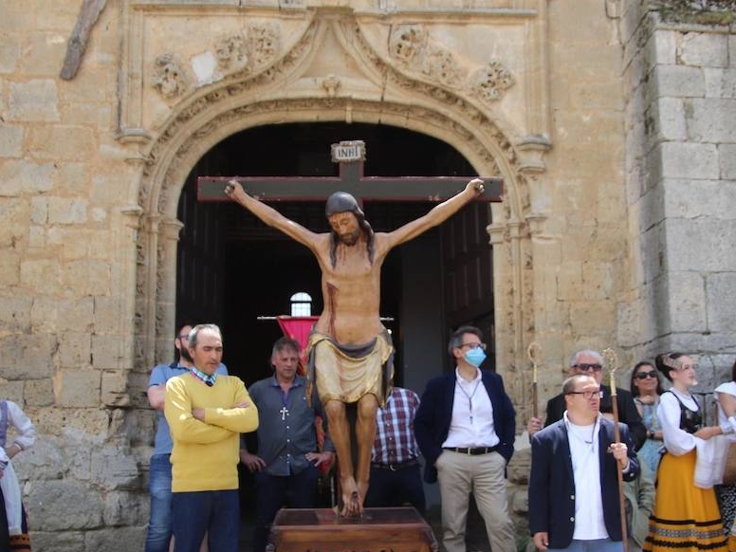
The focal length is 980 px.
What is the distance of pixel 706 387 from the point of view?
646cm

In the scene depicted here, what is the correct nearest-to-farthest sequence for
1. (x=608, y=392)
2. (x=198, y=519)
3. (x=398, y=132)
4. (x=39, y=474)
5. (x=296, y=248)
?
(x=198, y=519), (x=608, y=392), (x=39, y=474), (x=398, y=132), (x=296, y=248)

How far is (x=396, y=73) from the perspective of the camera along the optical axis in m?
7.60

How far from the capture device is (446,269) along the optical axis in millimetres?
9140

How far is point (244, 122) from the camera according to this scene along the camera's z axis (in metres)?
7.74

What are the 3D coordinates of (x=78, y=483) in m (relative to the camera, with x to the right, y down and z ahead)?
(-2.03, 1.47, 7.02)

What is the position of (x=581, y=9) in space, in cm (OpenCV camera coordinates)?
(168, -209, 773)

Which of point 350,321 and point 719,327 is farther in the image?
point 719,327

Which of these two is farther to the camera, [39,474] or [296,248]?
[296,248]

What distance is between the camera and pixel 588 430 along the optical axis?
438 cm

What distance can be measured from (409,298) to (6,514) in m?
6.47

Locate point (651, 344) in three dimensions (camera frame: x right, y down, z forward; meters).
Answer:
(2.06, 0.50, 6.98)

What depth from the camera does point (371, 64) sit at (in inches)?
301

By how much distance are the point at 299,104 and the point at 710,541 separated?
14.7 ft

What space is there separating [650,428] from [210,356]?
2488 mm

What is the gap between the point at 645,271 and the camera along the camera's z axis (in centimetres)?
718

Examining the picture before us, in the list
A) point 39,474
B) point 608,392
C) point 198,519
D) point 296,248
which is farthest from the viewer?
point 296,248

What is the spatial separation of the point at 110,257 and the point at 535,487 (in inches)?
162

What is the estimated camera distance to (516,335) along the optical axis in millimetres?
7435

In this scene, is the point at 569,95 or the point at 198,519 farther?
the point at 569,95

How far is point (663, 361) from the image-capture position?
17.8 ft

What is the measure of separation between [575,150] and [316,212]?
399 cm

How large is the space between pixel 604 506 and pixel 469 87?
4.18 m
